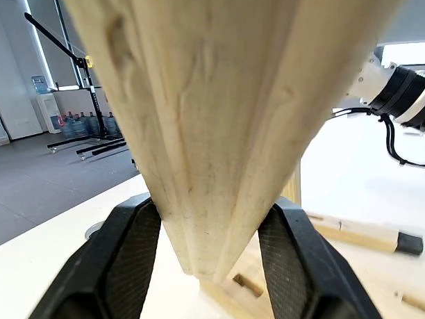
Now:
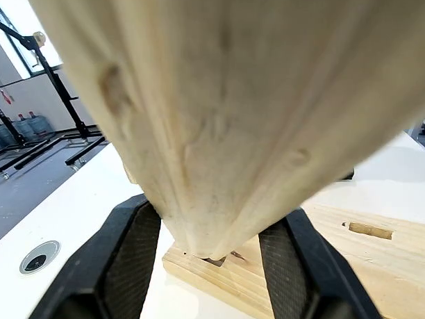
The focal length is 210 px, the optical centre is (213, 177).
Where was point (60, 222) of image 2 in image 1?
hidden
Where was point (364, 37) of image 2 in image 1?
out of view
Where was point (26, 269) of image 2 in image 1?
hidden
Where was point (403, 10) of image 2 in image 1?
out of view
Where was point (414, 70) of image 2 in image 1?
out of view
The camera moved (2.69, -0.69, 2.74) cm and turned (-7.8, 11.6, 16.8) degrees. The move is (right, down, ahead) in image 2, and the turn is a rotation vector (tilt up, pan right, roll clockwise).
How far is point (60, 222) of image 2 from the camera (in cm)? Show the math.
Match in image 1: hidden, so can't triangulate
Depth by eye: about 37.8 cm
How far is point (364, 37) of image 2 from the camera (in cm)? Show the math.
Match in image 1: out of view, so can't triangulate
Depth by eye: about 5.0 cm
